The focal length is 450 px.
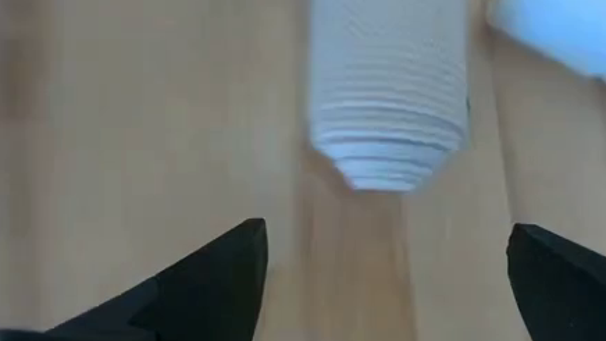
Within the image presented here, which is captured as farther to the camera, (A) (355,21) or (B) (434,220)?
(B) (434,220)

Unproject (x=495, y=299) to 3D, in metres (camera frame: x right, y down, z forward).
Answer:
(0.077, 0.052, 0.174)

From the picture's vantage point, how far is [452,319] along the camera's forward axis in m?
0.174

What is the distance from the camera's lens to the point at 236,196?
0.584 ft

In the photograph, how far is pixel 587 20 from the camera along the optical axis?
149mm

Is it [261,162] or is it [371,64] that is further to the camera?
[261,162]

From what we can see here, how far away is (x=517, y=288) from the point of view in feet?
0.316

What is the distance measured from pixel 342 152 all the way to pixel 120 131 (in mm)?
92

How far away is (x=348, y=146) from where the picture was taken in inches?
5.48

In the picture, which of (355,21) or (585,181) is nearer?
(355,21)

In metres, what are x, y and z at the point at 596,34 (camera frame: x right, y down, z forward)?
(0.106, -0.049, 0.150)

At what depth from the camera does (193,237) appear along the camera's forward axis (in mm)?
177

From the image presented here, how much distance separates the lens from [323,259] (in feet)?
0.577

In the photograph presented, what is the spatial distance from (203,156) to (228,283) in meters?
0.105

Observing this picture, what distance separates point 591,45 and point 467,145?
0.190ft

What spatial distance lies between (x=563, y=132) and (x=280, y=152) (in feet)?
0.393

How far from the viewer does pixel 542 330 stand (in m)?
0.086

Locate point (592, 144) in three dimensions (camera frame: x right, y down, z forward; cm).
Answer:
(12.4, -1.1, 18.0)

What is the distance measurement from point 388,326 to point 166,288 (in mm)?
122

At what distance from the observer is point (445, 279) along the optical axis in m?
0.175

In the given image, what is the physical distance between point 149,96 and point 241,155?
0.043m
